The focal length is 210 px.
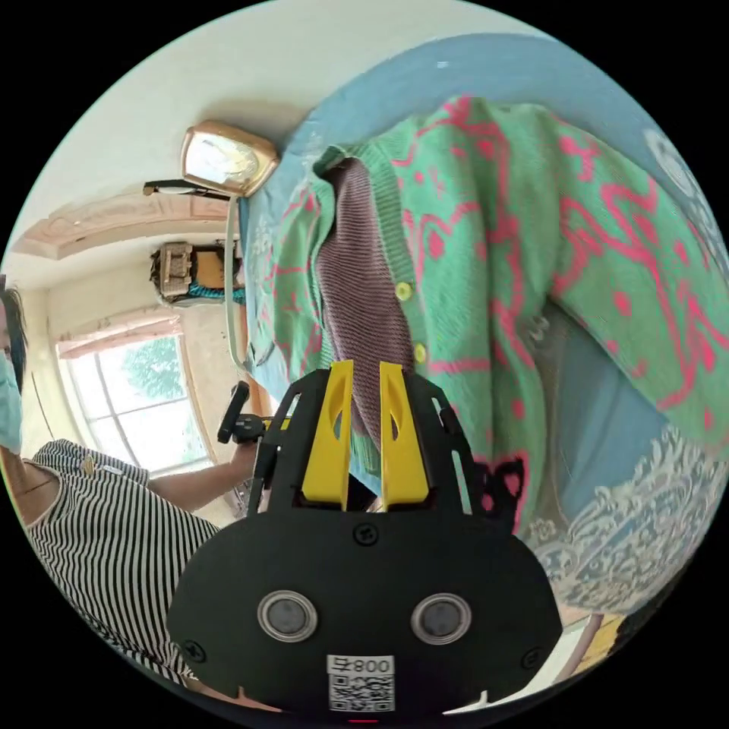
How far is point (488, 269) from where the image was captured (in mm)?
151

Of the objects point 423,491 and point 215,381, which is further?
point 215,381

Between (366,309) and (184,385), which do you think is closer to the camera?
(366,309)

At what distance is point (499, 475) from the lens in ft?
0.560

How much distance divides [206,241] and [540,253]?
242.1 centimetres

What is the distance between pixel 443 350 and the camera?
19.6cm

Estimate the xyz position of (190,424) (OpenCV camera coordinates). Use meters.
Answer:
(-2.879, 0.847, 2.739)

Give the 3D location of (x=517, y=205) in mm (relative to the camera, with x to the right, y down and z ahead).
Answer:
(125, -139, 117)

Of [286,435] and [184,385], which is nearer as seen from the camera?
[286,435]

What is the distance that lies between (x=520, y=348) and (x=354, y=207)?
29.1cm

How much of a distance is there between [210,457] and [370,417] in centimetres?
404.9

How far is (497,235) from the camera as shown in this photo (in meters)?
0.139

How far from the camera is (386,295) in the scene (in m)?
0.262

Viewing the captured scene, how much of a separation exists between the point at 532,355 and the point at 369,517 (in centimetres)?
18.6

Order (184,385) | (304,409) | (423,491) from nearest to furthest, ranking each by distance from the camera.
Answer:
1. (423,491)
2. (304,409)
3. (184,385)

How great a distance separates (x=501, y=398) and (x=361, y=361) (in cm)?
17.5

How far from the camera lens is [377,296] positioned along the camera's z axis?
272 mm

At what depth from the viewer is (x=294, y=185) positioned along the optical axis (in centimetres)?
40.1

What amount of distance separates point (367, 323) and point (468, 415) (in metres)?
0.172

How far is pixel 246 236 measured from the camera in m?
0.709

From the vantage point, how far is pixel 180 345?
2207 mm

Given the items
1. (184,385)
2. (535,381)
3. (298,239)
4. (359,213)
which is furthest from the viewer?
(184,385)

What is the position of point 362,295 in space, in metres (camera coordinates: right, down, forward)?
(-0.006, -0.107, 0.283)
